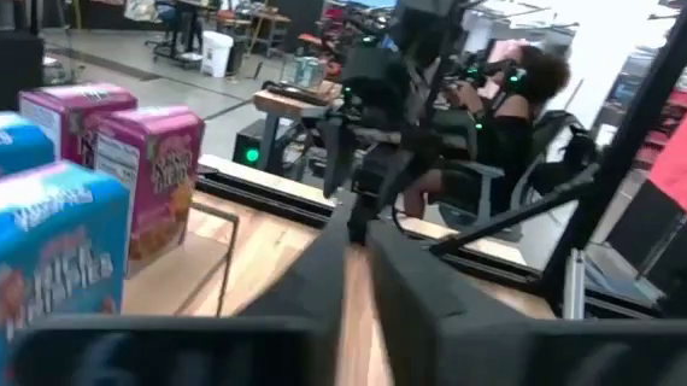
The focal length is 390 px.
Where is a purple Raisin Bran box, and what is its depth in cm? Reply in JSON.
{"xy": [150, 138], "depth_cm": 27.0}
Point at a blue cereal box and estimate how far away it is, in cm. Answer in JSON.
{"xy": [31, 230], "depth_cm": 15.1}
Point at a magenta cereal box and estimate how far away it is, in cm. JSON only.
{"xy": [64, 109], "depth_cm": 27.3}
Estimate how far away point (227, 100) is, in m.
4.500
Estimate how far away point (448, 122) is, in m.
0.356
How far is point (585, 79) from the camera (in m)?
4.197
